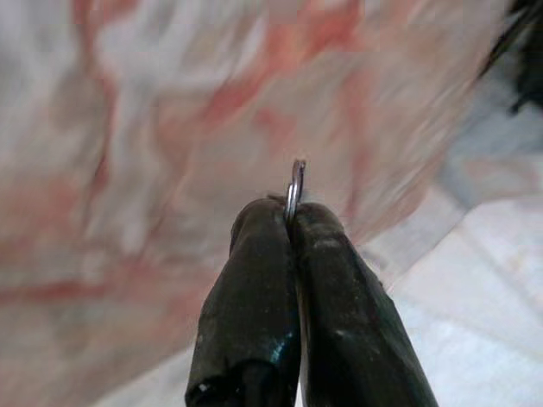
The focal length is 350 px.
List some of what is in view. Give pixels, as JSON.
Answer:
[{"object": "thin metal key ring", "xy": [293, 187]}]

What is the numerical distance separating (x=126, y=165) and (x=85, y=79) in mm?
56

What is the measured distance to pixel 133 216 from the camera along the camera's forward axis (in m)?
0.23

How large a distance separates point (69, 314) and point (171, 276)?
0.08 meters

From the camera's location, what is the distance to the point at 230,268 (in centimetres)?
6.4

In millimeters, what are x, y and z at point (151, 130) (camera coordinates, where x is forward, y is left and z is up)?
(185, 66, 40)

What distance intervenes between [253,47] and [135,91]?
0.06 metres

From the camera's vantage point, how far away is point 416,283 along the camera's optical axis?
77.6 cm

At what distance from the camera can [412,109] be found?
0.31 meters

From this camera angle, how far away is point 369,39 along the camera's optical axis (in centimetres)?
21.6

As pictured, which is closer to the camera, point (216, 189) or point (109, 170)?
point (109, 170)

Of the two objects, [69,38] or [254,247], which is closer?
[254,247]

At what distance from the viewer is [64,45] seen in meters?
0.14

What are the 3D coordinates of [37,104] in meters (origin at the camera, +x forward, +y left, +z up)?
(0.147, 0.102, 0.043)

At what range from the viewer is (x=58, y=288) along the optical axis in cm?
24.2

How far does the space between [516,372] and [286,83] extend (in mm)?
765

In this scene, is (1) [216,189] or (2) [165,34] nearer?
(2) [165,34]

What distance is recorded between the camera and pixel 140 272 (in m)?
0.28
